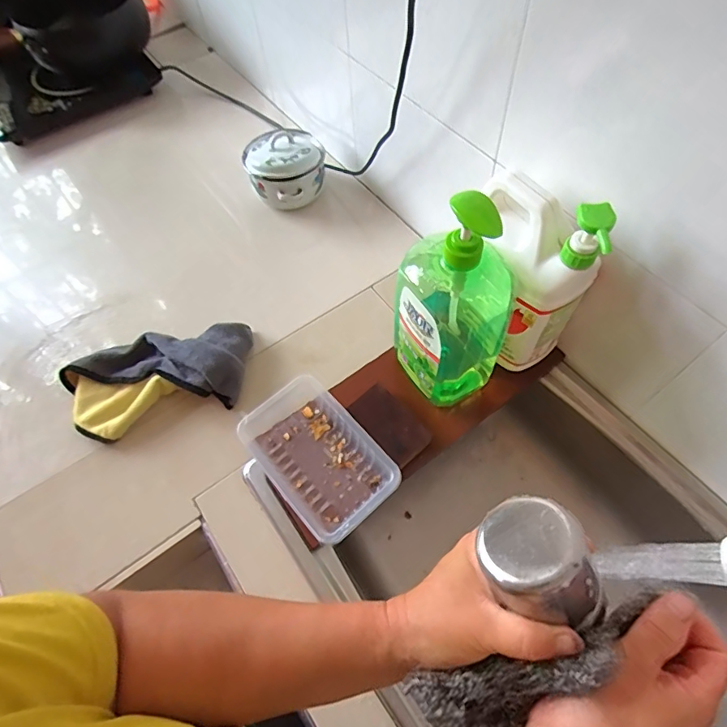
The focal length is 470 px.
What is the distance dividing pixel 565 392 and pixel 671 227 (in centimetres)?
27.0

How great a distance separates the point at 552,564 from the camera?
23.7 centimetres

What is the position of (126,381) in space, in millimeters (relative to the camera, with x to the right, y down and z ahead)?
(-339, 27, 679)

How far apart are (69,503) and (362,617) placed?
1.689 feet

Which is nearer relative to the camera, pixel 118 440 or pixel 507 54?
pixel 507 54

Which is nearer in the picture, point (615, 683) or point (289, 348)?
point (615, 683)

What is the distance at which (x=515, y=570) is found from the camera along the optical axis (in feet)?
0.793

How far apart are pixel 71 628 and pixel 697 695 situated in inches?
13.09

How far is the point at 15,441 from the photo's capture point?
66.5 centimetres

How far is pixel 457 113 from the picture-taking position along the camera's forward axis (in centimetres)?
54.3

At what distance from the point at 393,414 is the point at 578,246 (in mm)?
278

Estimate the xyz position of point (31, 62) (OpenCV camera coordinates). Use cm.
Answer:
(-72.7, -65.7, 103.5)

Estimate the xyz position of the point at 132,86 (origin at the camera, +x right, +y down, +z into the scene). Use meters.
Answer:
(-0.482, -0.579, 0.987)

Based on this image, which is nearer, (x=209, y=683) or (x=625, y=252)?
(x=209, y=683)

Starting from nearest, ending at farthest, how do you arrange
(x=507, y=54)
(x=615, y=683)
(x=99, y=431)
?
(x=615, y=683)
(x=507, y=54)
(x=99, y=431)

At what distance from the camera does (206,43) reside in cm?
102.3

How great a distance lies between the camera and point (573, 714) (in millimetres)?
237

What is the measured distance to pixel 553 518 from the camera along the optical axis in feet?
0.829

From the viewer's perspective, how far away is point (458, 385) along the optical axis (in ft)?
1.837

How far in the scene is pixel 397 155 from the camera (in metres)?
0.671

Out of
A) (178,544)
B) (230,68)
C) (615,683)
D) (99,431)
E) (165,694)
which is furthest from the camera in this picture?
(230,68)

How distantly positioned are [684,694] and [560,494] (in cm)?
52.6

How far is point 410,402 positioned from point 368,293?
0.649 ft
